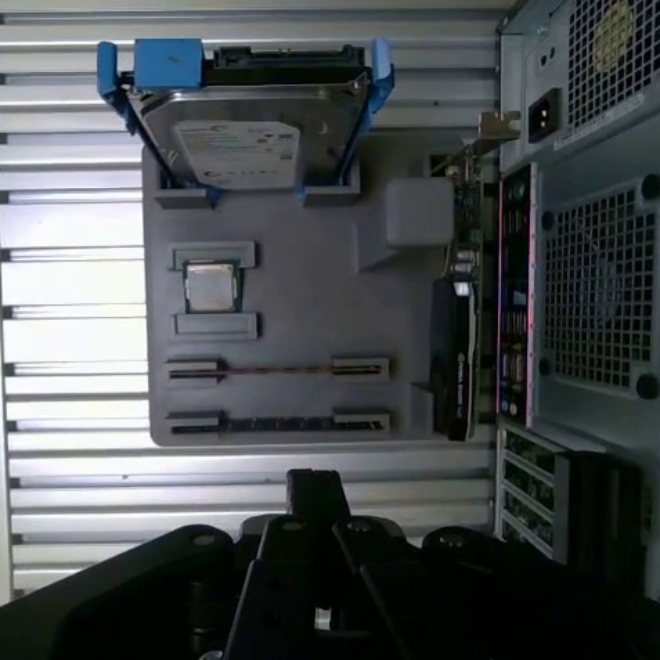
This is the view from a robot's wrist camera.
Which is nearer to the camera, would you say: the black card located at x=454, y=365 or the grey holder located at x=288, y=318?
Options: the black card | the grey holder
the black card
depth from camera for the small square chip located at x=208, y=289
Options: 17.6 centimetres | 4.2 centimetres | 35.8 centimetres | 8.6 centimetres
35.8 centimetres
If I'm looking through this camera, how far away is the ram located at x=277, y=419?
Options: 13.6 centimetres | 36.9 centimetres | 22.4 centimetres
36.9 centimetres
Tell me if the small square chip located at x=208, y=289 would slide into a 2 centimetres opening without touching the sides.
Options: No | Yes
No
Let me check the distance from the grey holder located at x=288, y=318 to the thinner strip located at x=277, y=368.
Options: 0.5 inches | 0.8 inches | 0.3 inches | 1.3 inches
1.3 inches
